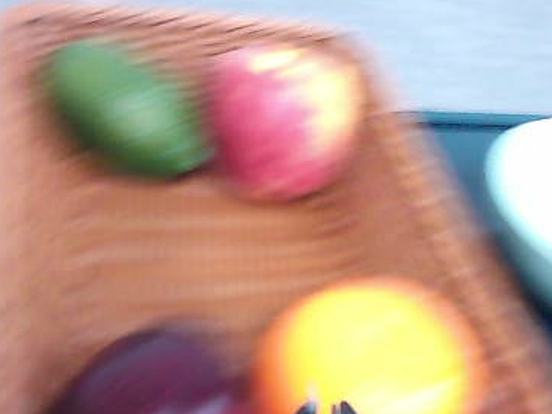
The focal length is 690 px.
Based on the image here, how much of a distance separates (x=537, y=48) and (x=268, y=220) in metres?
0.344

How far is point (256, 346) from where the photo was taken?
0.991ft

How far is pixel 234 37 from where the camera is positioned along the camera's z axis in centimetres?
38.9

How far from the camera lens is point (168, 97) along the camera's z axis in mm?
340

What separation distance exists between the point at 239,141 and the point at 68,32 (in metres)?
0.108

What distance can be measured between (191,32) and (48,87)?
84 mm

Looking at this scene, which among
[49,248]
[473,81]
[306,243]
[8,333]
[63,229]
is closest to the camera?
[8,333]

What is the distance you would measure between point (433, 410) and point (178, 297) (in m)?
0.133

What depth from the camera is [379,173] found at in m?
0.349

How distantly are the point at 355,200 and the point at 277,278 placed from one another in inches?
2.40

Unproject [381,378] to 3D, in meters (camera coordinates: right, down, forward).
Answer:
(0.035, 0.058, 0.229)

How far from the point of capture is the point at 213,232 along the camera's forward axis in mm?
347

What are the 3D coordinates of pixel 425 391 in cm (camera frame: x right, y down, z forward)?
(5.1, 6.3, 22.9)

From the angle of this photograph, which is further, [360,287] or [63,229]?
[63,229]

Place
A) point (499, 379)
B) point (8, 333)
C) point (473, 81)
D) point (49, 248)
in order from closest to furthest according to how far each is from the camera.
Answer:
point (8, 333)
point (499, 379)
point (49, 248)
point (473, 81)

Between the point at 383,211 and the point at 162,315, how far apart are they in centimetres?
11.6

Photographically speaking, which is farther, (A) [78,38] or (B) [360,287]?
(A) [78,38]

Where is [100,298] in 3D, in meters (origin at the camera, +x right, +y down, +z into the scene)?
(-0.076, 0.040, 0.307)

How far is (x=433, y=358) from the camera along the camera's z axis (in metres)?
0.237

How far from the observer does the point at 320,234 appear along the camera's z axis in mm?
360

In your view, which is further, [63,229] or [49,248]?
[63,229]

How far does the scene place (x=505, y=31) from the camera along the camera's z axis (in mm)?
589

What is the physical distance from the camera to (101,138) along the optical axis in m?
0.336
